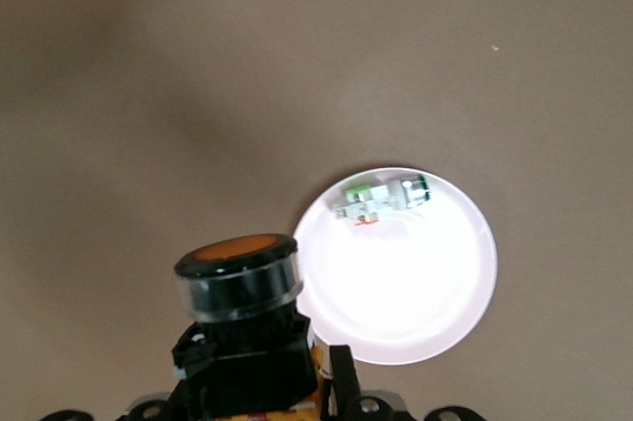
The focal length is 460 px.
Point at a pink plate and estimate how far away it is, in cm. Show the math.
Location: (414, 295)
Edge pixels: (391, 167), (401, 364)
Span in the image = sqrt((401 - 391)^2 + (364 - 167)^2) = 197 px
Real span: about 18.5 cm
Distance from the camera = focal length * real span / span in the image = 460 * 18.5 / 197 = 43.2 cm
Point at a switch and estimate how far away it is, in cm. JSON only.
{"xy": [242, 320], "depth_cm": 11.4}
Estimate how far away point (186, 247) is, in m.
0.43
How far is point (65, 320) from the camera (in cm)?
45.2
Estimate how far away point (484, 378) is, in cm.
43.8
